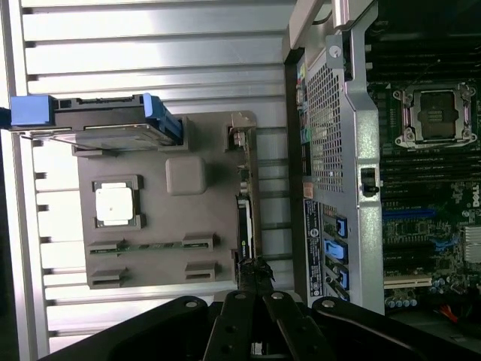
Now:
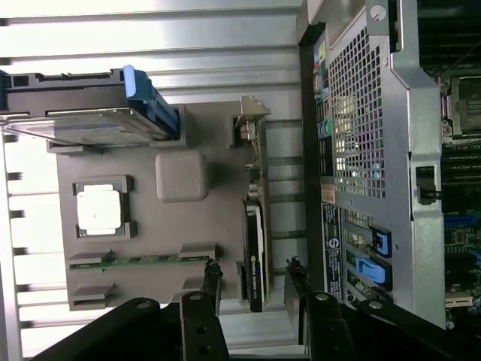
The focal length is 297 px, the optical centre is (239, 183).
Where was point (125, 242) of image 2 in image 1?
[136, 232]
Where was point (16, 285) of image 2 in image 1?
[42, 269]
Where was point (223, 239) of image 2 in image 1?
[220, 229]
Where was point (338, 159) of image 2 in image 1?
[315, 161]
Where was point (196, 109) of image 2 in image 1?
[196, 118]
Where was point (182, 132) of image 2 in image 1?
[185, 139]
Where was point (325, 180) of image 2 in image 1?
[305, 179]
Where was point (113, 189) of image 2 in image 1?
[126, 186]
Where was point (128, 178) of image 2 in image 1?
[139, 177]
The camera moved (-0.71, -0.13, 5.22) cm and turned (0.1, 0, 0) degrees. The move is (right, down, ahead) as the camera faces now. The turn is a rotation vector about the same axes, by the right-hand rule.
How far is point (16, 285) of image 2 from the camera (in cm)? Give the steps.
In image 1: (42, 269)
Lens distortion: small
Without the rotation = (42, 269) rotated by (-0.1, 0, 0) degrees = (42, 270)
Disparity in x = 42 - 16 = 26 px
Pixels from centre = 42 - 239 = -197 px
Depth = (focal length · move right - pixels from centre · move ahead) / disparity = (297 · (-0.71) - (-197) · 5.22) / 26 = (-210.87 - (-1028.34)) / 26 = 817.47 / 26 = 31.4 cm
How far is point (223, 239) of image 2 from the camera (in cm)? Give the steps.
In image 1: (220, 229)
Lens distortion: small
Without the rotation = (220, 229) rotated by (-0.1, 0, 0) degrees = (220, 230)
Disparity in y = 230 - 239 = -9 px, too small to triangulate
Estimated depth ≈ 31.3 cm
